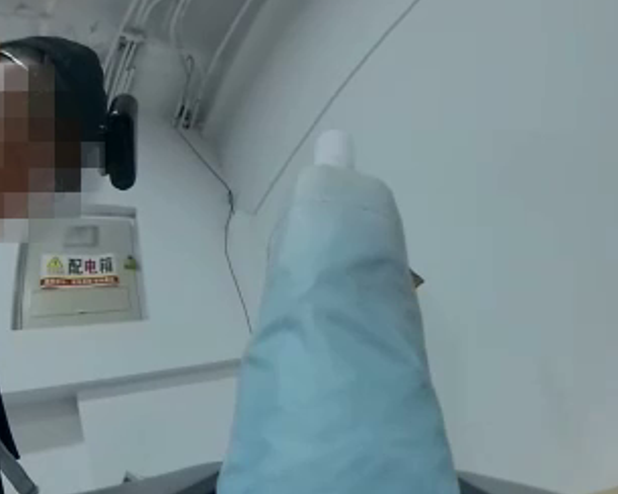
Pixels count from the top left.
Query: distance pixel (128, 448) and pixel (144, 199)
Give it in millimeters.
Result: 1030 mm
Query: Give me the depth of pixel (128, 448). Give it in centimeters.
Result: 75.5 cm
